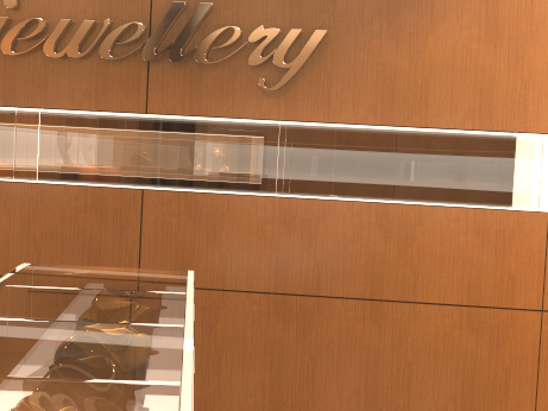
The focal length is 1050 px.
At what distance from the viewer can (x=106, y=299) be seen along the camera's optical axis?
2.88m

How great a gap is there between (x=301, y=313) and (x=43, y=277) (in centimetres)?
245

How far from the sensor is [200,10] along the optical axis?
5.54 m

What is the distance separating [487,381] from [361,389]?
2.17 ft

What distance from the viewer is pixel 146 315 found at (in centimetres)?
263

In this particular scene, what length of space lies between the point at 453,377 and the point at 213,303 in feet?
4.37

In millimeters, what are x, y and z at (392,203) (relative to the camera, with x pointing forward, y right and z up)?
(5524, 625, 9)

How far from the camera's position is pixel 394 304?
5.54m

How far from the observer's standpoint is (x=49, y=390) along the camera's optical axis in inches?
68.7

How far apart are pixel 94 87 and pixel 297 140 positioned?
113cm

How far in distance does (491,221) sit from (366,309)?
799 mm

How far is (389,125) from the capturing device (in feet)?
18.1

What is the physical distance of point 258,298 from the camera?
5.61 meters

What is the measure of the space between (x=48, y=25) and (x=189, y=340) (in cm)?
376

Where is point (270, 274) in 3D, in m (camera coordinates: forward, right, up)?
(5.60, -0.02, -0.37)

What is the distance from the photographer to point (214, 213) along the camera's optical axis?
5624mm

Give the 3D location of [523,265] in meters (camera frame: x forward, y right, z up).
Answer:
(5.46, 1.30, -0.31)

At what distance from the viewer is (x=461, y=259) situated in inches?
216
